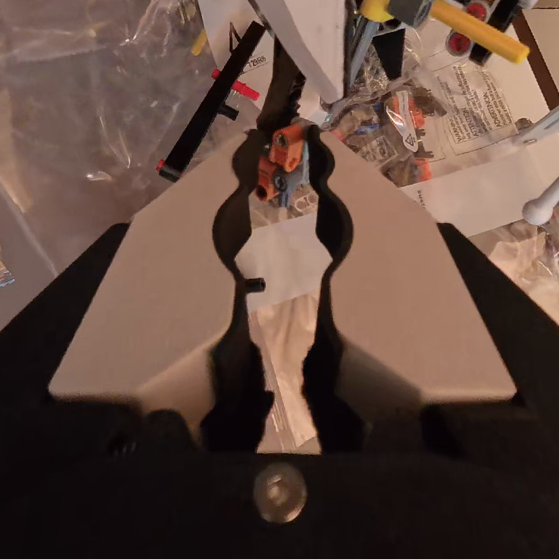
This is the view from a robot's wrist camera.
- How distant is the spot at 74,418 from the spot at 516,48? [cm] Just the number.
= 11.7
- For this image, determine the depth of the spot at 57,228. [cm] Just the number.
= 21.0
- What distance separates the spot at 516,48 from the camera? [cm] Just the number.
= 9.9
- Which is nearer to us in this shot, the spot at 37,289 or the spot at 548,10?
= spot at 37,289
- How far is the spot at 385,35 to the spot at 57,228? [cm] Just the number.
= 16.7
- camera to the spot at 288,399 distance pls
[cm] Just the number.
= 24.2
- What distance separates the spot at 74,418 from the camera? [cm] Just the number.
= 6.6
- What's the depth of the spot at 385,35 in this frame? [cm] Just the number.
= 12.7
